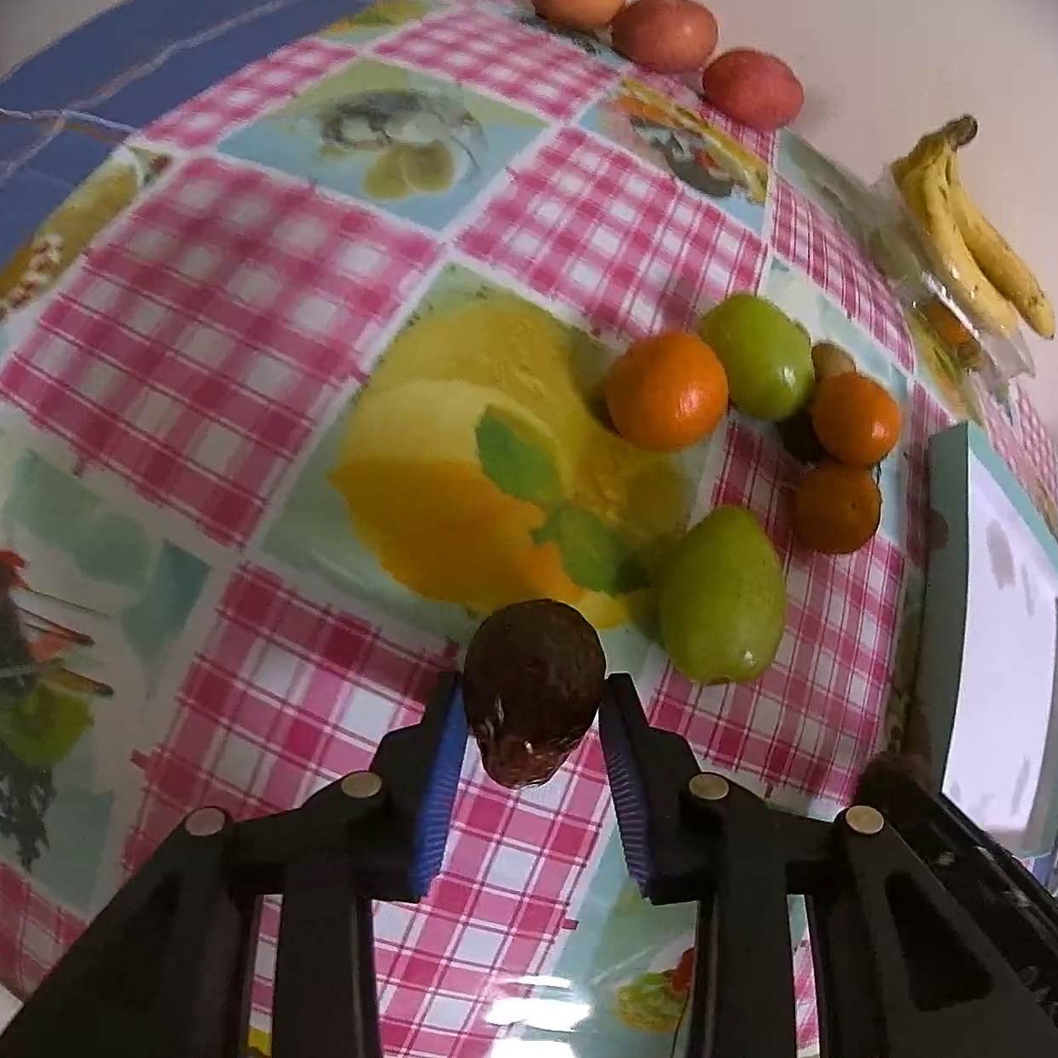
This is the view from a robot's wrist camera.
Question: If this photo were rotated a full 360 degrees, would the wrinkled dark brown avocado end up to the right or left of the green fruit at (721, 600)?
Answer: left

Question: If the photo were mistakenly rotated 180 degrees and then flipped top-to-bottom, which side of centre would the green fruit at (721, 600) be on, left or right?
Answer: left

